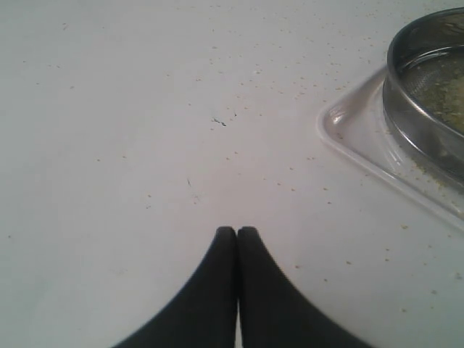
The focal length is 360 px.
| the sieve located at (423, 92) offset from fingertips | Right 0.17 m; up 0.01 m; forward 0.22 m. |
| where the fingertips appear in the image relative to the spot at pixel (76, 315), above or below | Above. |
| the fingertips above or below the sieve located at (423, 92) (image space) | Below. |
